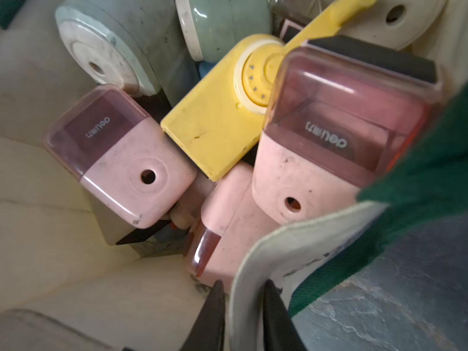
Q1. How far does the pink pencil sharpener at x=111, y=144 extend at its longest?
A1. Approx. 78mm.

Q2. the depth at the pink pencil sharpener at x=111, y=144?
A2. Approx. 118mm.

